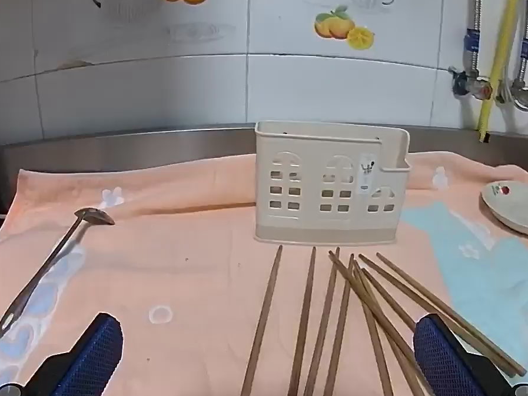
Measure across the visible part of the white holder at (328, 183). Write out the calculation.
Actual size ≈ 18.7 cm
Opposite edges: (256, 182), (406, 186)
Apparent size = √((406 − 256)² + (186 − 182)²) = 150 px
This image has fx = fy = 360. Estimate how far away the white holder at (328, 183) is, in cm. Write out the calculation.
Distance = focal length × actual size ÷ apparent size = 360 × 18.7 ÷ 150 = 44.9 cm
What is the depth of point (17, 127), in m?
0.472
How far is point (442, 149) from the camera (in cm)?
59.8
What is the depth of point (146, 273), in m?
0.388
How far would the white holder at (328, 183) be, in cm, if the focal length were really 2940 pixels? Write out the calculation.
Distance = focal length × actual size ÷ apparent size = 2940 × 18.7 ÷ 150 = 366.5 cm
